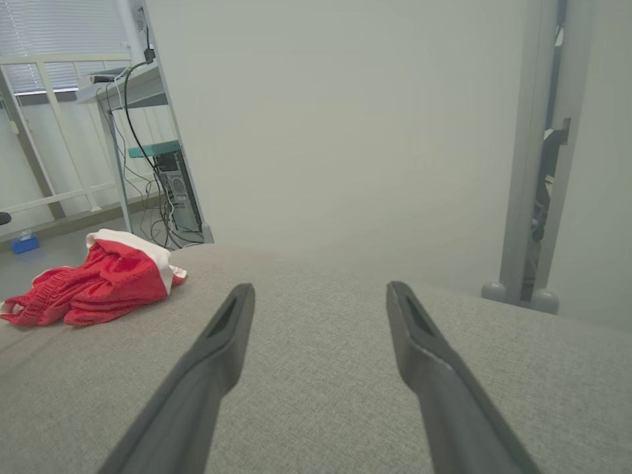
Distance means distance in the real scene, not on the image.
The spot at pixel (21,108) lies at a distance from the spot at pixel (582,126) of about 250 cm.
Looking through the camera, the spot at pixel (184,214) is about 149 cm away.
Relative to the camera, the spot at pixel (506,164) sits at a depth of 49 cm.
The range from the camera to the spot at pixel (344,152) is 67 cm.
Relative to the camera, the spot at pixel (582,126) sits at a depth of 42 cm.
Straight-line distance, the spot at pixel (184,214) to the spot at pixel (98,191): 105 cm.
Of the pair the spot at pixel (98,191) and the spot at pixel (21,108), the one farther out is the spot at pixel (98,191).
The camera is separated from the spot at pixel (468,145) by 52 cm.
